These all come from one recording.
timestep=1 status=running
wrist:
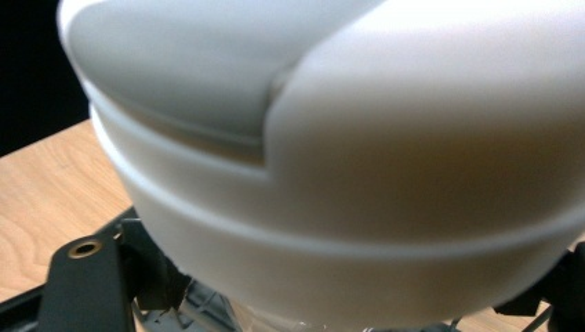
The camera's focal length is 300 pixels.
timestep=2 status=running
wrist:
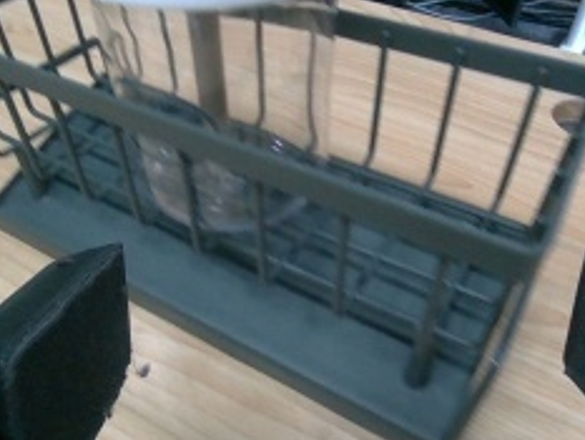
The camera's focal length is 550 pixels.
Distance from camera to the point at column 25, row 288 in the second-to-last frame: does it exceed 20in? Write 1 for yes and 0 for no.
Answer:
0
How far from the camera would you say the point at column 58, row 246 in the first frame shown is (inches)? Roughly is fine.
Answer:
11in
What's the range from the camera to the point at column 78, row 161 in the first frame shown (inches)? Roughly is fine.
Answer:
15in
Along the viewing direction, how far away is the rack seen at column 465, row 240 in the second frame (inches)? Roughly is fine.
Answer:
5in
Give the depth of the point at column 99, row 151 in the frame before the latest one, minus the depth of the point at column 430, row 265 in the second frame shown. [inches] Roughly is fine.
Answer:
7in
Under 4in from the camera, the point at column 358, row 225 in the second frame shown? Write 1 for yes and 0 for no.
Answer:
0
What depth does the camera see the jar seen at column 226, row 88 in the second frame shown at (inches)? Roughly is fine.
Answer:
6in
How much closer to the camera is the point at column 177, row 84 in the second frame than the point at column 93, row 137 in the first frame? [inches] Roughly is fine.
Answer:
10in
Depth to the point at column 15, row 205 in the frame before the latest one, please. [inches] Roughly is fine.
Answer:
12in
